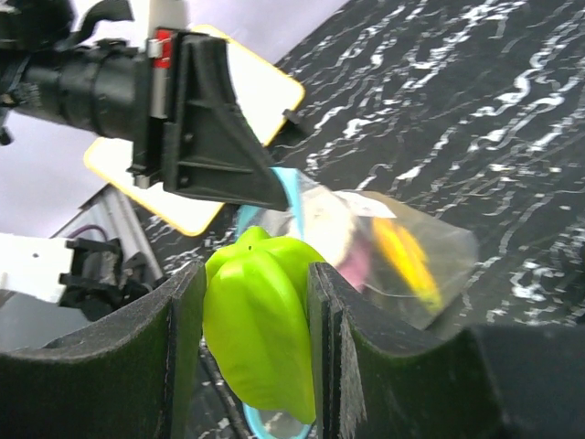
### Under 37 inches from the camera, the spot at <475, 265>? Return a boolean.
True

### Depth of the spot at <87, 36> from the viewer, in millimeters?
250 millimeters

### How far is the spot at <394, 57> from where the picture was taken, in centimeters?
63.0 centimeters

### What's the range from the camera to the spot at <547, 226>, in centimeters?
41.4 centimeters

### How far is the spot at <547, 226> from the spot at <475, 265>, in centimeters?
8.2 centimeters

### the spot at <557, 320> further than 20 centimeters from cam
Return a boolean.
True

